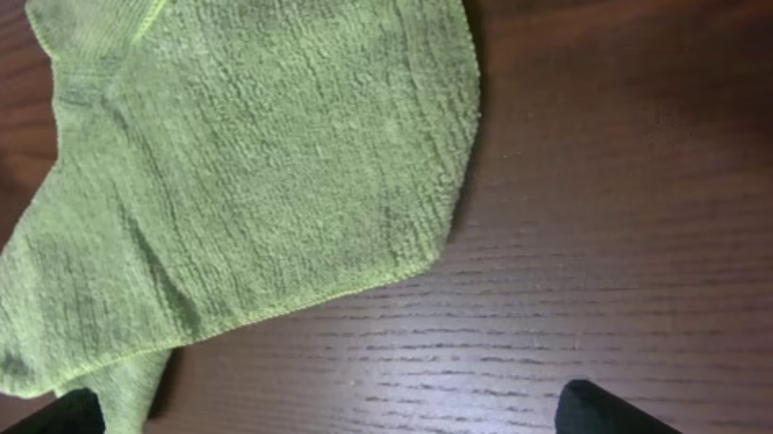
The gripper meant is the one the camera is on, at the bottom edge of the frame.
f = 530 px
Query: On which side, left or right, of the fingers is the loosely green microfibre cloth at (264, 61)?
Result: Left, I think.
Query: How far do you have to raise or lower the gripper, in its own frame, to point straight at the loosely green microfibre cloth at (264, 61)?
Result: It's 4.7 cm up.
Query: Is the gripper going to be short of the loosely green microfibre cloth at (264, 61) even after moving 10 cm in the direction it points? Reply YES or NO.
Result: YES
